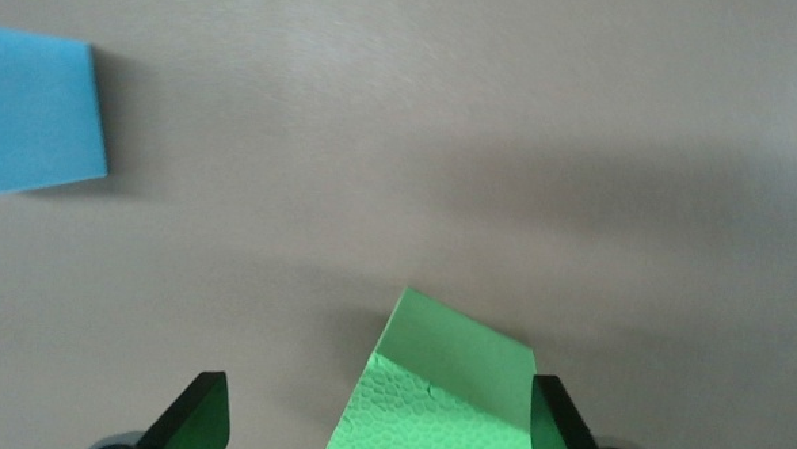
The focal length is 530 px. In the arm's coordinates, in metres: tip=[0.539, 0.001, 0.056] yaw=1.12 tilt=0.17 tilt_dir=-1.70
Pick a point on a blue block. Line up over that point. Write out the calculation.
Blue block: pixel (38, 139)
Spot straight below the gripper: (381, 400)
Offset right in the image ≈ -0.138 m
Offset up in the image ≈ 0.085 m
Image right, in the arm's axes = (cos(yaw), sin(yaw)) = (cos(1.12), sin(1.12)) = (0.436, 0.900)
Image up, in the arm's axes = (-sin(yaw), cos(yaw)) = (-0.900, 0.436)
Move = offset right × image right + offset up × image up = -0.138 × (0.436, 0.900) + 0.085 × (-0.900, 0.436) = (-0.137, -0.087) m
Goal = tip + move = (0.539, 0.001) + (-0.137, -0.087) = (0.402, -0.086) m
Length of the move = √((-0.137)² + (-0.087)²) = 0.162 m
Lined up before moving (within 0.02 m)? 0.162 ≥ 0.02, so no
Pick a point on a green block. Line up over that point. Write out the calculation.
Green block: pixel (430, 444)
Spot straight below the gripper: (381, 400)
Offset right in the image ≈ 0.015 m
Offset up in the image ≈ -0.014 m
Image right, in the arm's axes = (cos(yaw), sin(yaw)) = (cos(1.12), sin(1.12)) = (0.436, 0.900)
Image up, in the arm's axes = (-sin(yaw), cos(yaw)) = (-0.900, 0.436)
Move = offset right × image right + offset up × image up = 0.015 × (0.436, 0.900) + (-0.014) × (-0.900, 0.436) = (0.019, 0.007) m
Goal = tip + move = (0.539, 0.001) + (0.019, 0.007) = (0.558, 0.008) m
Length of the move = √(0.019² + 0.007²) = 0.02025 m
Lined up before moving (within 0.02 m)? 0.02025 ≥ 0.02, so no
